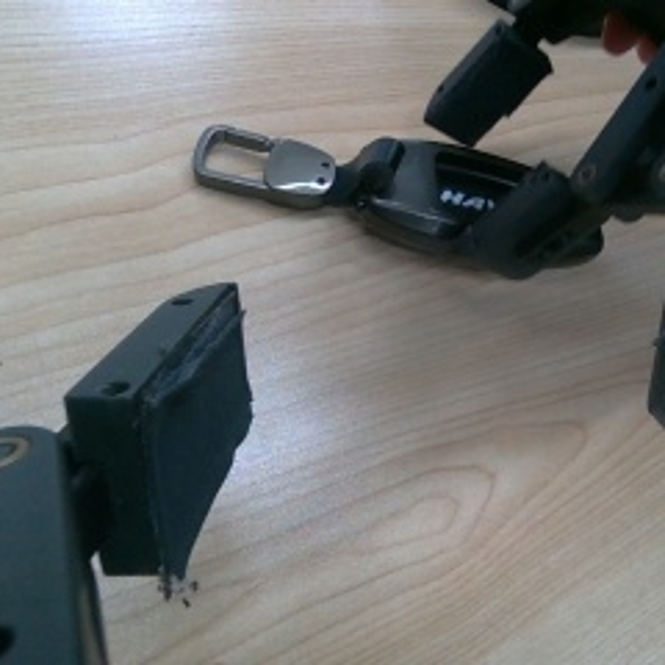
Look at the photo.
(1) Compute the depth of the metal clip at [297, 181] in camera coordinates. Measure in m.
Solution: 0.183
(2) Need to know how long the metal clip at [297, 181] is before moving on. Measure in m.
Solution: 0.042
